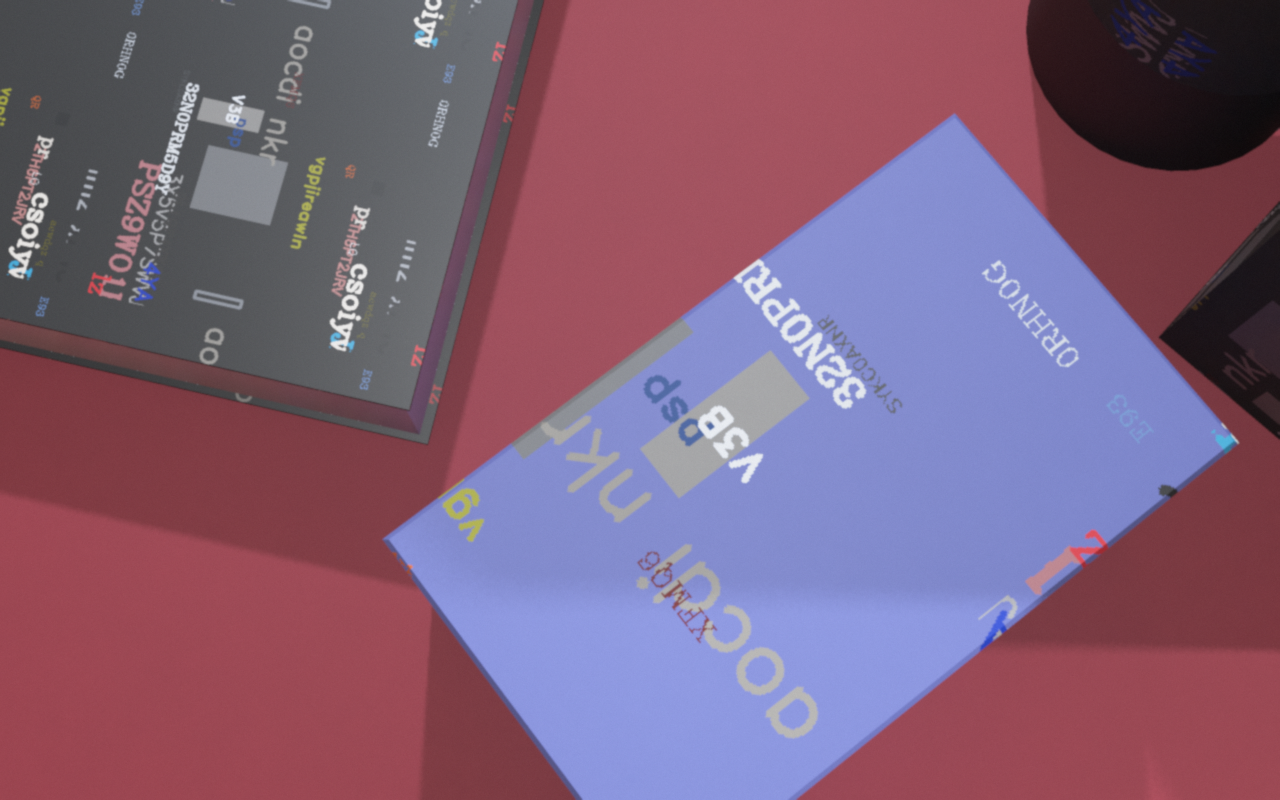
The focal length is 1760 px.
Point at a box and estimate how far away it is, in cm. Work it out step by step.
Pixel: (811, 492)
Edges: (519, 721), (1103, 286)
Size in pixels = sqrt((1103 - 519)^2 + (721 - 286)^2) = 728 px
True size ≈ 11.5 cm
Distance = focal length * true size / size in pixels = 1760 * 11.5 / 728 = 27.8 cm
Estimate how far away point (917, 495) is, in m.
0.274
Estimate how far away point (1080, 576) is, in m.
0.346
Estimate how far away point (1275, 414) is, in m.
0.344
